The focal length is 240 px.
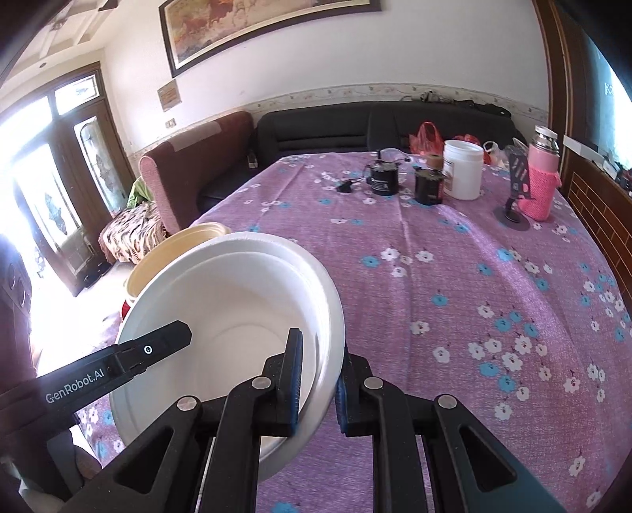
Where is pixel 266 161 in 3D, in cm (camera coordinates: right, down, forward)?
(-32.6, -78.2, 157.1)

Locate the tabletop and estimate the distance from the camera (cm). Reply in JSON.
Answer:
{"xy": [474, 284], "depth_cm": 25.8}

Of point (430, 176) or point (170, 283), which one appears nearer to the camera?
point (170, 283)

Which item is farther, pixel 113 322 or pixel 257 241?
pixel 113 322

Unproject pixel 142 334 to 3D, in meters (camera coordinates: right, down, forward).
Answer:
(-0.120, 0.044, 0.136)

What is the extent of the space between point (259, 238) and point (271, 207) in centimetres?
36.5

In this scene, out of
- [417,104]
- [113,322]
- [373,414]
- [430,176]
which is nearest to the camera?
[373,414]

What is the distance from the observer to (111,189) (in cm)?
221.7

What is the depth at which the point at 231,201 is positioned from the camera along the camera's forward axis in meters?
0.536

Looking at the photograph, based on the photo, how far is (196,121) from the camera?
72.11 inches

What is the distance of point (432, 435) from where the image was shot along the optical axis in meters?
0.055

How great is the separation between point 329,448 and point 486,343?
7.38 inches

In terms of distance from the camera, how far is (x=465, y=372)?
0.608 ft

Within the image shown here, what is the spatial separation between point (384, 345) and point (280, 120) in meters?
1.711

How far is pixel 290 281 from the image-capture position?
13.7cm

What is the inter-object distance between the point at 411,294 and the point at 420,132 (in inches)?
41.26

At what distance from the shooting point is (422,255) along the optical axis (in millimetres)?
312

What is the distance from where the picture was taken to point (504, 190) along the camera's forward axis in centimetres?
41.4
